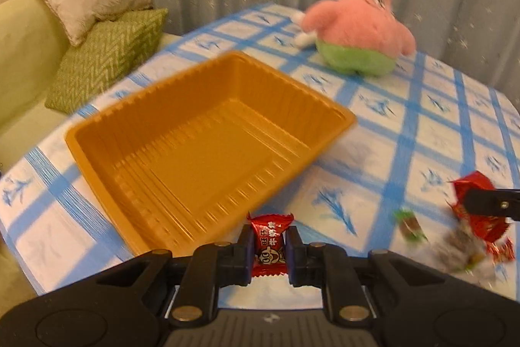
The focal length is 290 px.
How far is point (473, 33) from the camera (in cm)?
61.7
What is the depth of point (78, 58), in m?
0.792
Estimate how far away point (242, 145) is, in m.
0.364
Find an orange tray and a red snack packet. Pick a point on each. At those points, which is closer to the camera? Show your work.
Orange tray: at (192, 152), depth ~ 34.7 cm
Red snack packet: at (269, 228), depth ~ 14.8 cm
Comparison: 14.8 < 34.7
Closer to the camera: red snack packet
